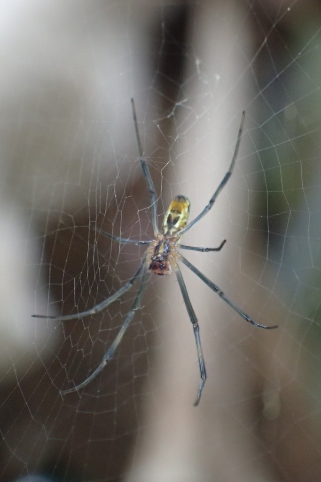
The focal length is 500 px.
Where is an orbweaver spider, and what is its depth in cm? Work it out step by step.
Location: (164, 262)
Opposite edges: (75, 390), (244, 113)
Size in the image = sqrt((244 - 75)**2 + (390 - 113)**2) = 324 px
True size ~ 5.0 cm
Distance from the camera = focal length * true size / size in the image = 500 * 5.0 / 324 = 7.7 cm
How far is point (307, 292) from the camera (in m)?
0.097
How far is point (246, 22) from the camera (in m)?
0.107
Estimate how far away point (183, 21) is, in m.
0.107
